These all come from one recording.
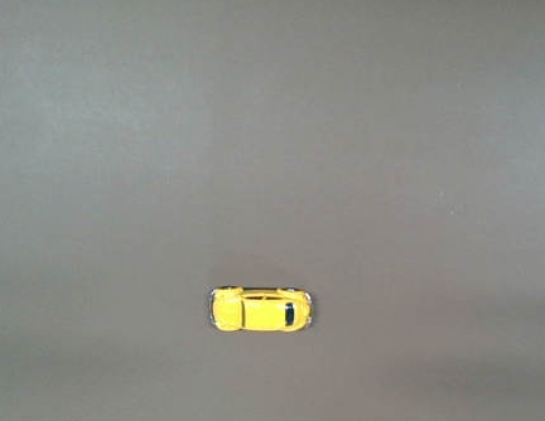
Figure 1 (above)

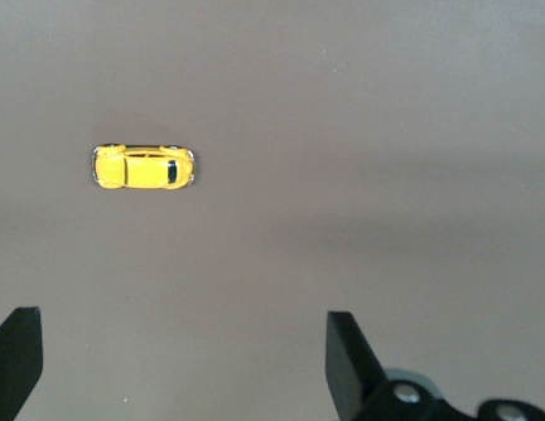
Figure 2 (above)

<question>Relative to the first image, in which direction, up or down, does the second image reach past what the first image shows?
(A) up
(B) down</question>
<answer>(B)</answer>
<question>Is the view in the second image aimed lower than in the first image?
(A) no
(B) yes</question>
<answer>(B)</answer>
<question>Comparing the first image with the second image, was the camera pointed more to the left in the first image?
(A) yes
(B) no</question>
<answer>(A)</answer>
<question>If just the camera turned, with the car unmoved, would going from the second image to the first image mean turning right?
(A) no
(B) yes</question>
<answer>(A)</answer>
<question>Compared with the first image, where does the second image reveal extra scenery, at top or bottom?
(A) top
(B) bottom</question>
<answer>(B)</answer>
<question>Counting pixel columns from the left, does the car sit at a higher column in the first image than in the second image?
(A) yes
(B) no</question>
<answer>(A)</answer>
